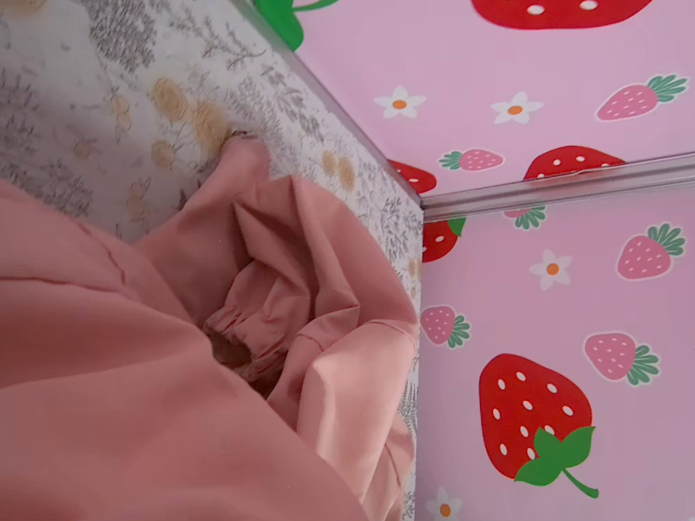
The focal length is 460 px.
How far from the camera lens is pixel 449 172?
750 millimetres

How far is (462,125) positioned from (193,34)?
376 millimetres

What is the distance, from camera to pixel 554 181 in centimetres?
73.2

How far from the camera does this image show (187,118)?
0.36m

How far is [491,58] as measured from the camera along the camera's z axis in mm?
512

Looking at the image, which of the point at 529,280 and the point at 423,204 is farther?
the point at 423,204

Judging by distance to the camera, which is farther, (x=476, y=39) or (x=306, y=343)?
(x=476, y=39)

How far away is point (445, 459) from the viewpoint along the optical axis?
723mm

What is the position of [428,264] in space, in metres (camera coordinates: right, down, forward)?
(0.150, 0.011, 0.834)

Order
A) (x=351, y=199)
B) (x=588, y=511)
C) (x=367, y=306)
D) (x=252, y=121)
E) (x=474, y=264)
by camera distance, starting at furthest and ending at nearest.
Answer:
(x=474, y=264) > (x=588, y=511) > (x=351, y=199) > (x=252, y=121) > (x=367, y=306)

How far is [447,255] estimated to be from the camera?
820 mm

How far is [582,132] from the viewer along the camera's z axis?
0.62m

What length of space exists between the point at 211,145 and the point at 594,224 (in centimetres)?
59.6

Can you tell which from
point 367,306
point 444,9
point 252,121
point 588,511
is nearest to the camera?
point 367,306

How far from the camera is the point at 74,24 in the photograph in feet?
0.95

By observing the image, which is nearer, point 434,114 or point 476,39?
point 476,39

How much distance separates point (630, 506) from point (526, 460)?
0.14m

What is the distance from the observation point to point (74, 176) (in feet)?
0.92

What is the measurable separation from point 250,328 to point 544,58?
417mm

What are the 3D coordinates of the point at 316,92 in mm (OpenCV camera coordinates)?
(-35, -177, 539)

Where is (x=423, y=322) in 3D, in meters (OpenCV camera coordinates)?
(0.136, 0.107, 0.809)

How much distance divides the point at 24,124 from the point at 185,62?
0.13 metres

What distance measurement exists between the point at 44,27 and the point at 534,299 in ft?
2.21
